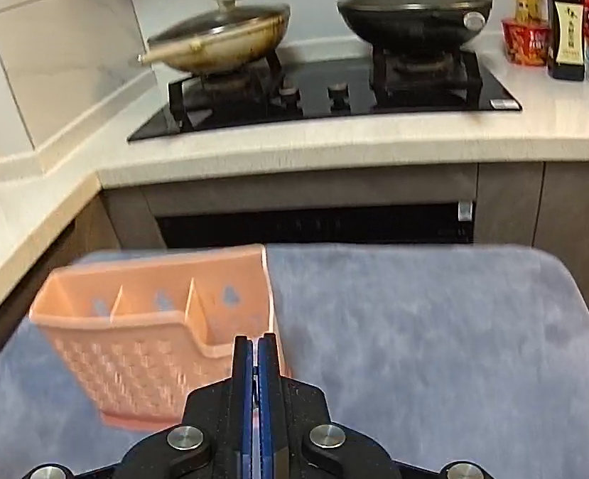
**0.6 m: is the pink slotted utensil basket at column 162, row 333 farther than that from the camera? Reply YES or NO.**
NO.

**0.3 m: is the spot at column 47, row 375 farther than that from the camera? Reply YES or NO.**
YES.

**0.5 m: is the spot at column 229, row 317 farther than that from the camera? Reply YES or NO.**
NO.

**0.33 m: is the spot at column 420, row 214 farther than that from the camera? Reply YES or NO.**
YES.

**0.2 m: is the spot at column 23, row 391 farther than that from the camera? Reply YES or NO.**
YES.

